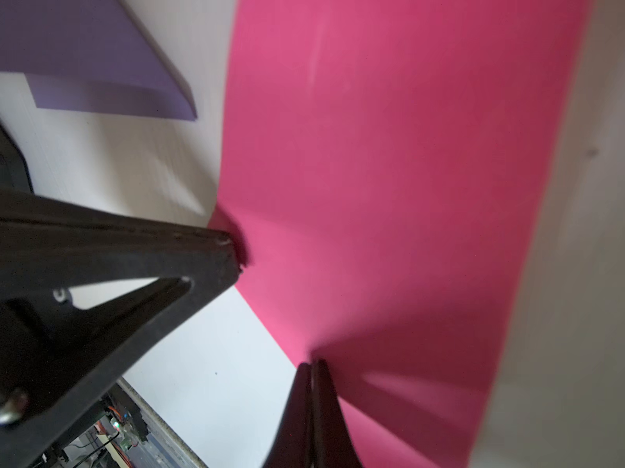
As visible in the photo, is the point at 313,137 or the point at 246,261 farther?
the point at 246,261

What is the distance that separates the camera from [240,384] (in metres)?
0.138

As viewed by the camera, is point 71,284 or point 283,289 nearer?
point 71,284

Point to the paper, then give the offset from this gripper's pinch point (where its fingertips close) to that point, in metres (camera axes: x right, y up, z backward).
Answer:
[397,162], offset (0.018, 0.063, 0.041)

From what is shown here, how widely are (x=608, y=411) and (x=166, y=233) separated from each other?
0.111 meters

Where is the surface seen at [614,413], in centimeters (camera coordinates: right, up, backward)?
(5.7, -3.2, -5.0)

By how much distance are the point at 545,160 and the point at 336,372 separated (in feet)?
0.253

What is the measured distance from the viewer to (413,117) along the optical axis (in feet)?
0.166

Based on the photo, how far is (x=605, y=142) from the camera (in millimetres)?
38

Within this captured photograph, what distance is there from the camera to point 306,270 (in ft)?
0.257

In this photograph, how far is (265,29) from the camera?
0.187ft

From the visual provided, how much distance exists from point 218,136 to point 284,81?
0.028 m

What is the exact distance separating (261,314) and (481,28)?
97mm

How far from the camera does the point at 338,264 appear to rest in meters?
0.072

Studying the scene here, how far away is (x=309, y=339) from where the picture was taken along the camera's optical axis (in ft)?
0.297

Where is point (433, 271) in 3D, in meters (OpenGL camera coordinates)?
(0.028, -0.008, -0.061)

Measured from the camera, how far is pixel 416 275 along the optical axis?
0.063 meters

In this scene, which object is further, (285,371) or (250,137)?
(285,371)
